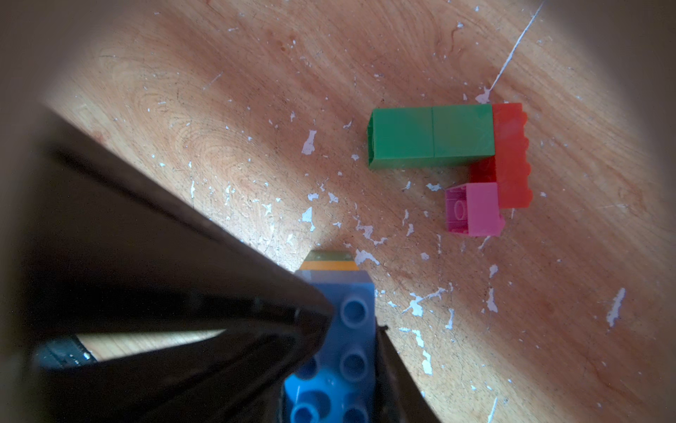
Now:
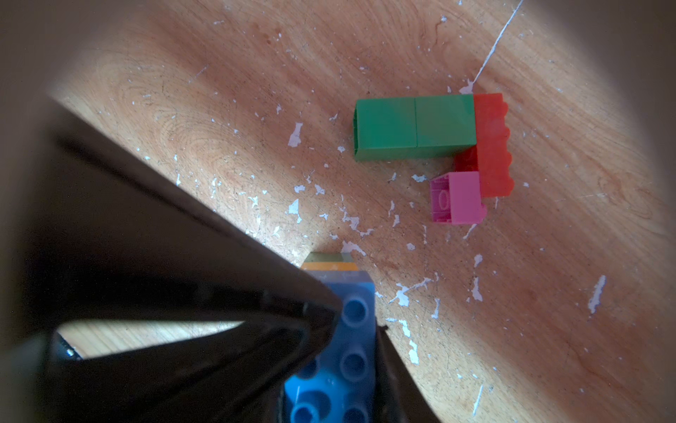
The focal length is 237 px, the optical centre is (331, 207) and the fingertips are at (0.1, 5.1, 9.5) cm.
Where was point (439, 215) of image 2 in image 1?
[455, 225]
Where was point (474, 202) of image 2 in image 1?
[491, 213]
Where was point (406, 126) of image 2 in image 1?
[424, 137]
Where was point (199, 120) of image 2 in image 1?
[213, 127]
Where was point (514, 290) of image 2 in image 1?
[530, 302]
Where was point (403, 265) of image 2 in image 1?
[417, 275]
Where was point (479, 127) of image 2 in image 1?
[497, 138]
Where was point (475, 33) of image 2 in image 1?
[492, 40]
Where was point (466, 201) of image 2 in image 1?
[483, 212]
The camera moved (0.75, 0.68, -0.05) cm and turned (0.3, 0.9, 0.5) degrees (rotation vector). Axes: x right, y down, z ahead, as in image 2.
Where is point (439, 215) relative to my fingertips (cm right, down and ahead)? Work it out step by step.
Match in image 1: (455, 225)
Lens distortion: small, but non-square pixels can throw off triangulation
Estimated depth ≈ 17.2 cm
Right of the camera = (x - centre x) · depth / focal length = (439 - 331) · 17.2 / 237 = 7.8 cm
Down from the camera = (y - centre y) · depth / focal length = (215 - 207) · 17.2 / 237 = 0.6 cm
From the fingertips = (right, down, depth) - fingertips = (7.8, 0.6, 17.2) - (0.1, 5.1, 9.5) = (7.7, -4.5, 7.7) cm
Would the fingertips close on that exact spot? no
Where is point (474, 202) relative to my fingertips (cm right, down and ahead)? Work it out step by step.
Match in image 1: (491, 213)
Lens distortion: small
Without the rotation = (491, 213) rotated by (-0.3, -0.9, -0.5) degrees = (486, 213)
Shift in x = 486 - 474 = 12 px
Pixels from centre = 486 - 331 = 155 px
Depth = (focal length · move right - pixels from centre · move ahead) / shift = (237 · 0.75 - 155 · (-0.05)) / 12 = (177.75 - (-7.75)) / 12 = 185.5 / 12 = 15.5 cm
Right of the camera = (x - centre x) · depth / focal length = (474 - 331) · 15.5 / 237 = 9.4 cm
Down from the camera = (y - centre y) · depth / focal length = (202 - 207) · 15.5 / 237 = -0.3 cm
From the fingertips = (right, down, depth) - fingertips = (9.4, -0.3, 15.5) - (0.1, 5.1, 9.5) = (9.3, -5.4, 6.0) cm
Would the fingertips close on that exact spot? no
